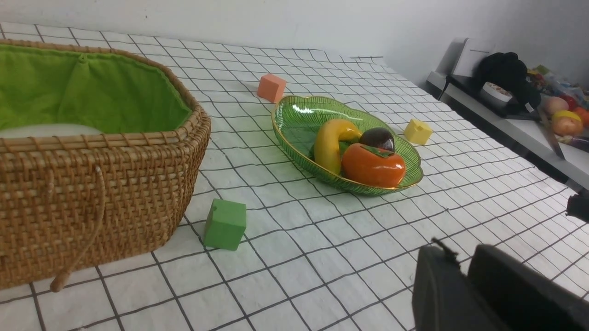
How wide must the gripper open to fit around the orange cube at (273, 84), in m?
In reality, the orange cube at (273, 84) is 0.046 m wide.
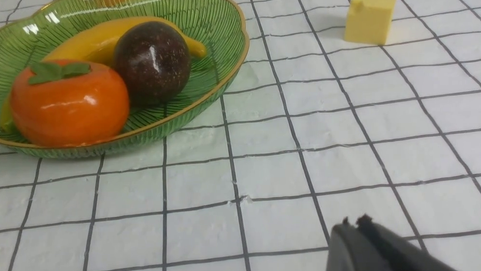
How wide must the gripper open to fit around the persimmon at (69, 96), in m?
In reality, the persimmon at (69, 96) is 0.080 m wide.
